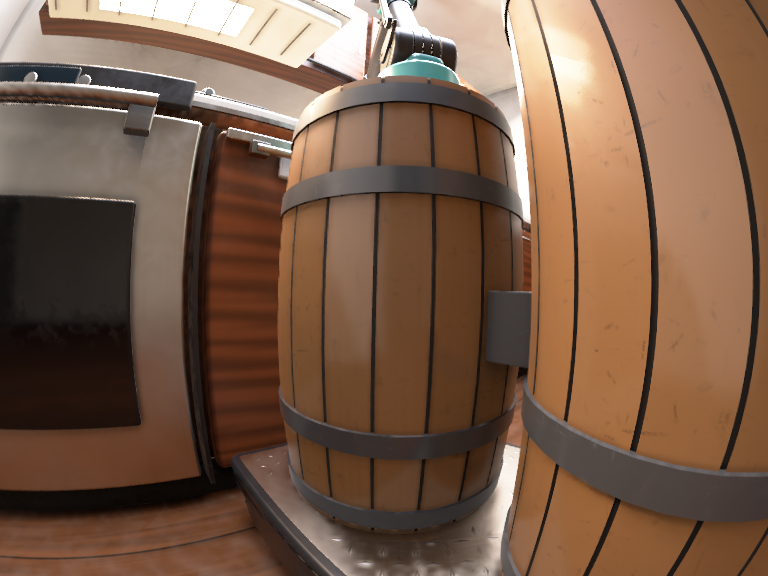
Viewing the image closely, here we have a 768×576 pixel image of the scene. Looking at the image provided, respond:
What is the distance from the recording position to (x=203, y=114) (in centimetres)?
57.1

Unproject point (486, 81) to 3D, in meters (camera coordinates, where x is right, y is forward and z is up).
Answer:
(1.108, 2.890, 2.232)

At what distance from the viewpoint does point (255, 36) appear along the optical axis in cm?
102.8

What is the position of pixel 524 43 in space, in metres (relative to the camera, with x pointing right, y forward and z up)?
(0.129, 0.219, 0.225)

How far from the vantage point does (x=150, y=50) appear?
122.9 centimetres

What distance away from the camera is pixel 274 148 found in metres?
0.59

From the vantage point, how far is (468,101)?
345 millimetres

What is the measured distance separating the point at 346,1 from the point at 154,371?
1.53 meters

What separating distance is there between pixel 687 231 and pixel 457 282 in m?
0.23

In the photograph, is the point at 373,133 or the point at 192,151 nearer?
the point at 373,133

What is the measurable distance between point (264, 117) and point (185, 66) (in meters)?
1.60

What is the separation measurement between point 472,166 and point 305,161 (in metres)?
0.21

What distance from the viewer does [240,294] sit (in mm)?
606

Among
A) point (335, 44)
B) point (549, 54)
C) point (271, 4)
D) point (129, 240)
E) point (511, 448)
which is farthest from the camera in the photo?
point (335, 44)

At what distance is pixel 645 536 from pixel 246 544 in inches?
24.20

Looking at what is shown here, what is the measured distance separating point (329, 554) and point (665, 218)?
17.56 inches

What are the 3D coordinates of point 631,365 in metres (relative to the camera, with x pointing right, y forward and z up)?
(0.137, 0.139, -0.043)

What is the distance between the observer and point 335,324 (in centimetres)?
34.1

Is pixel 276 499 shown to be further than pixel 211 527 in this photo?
No

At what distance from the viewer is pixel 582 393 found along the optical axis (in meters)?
0.17

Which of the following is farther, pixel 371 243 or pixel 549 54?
pixel 371 243

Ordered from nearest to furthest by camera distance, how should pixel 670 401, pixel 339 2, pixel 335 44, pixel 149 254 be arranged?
pixel 670 401, pixel 149 254, pixel 339 2, pixel 335 44

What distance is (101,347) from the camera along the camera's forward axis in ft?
1.28
